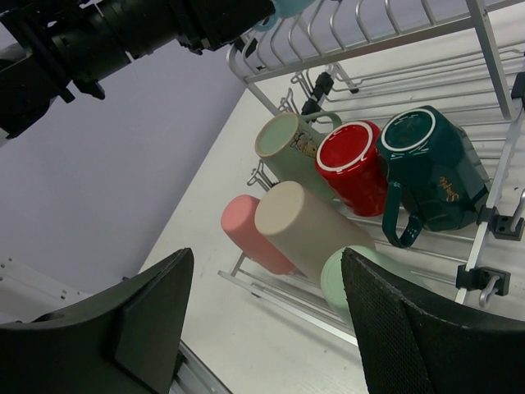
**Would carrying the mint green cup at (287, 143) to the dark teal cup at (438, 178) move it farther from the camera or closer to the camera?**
closer

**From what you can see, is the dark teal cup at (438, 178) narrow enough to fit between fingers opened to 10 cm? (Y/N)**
Y

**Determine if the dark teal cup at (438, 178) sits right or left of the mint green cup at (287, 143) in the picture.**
right

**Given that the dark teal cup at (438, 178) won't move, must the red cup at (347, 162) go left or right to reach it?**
right

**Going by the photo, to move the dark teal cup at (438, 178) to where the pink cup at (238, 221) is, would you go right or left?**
left

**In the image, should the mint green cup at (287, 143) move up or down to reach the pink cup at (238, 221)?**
down

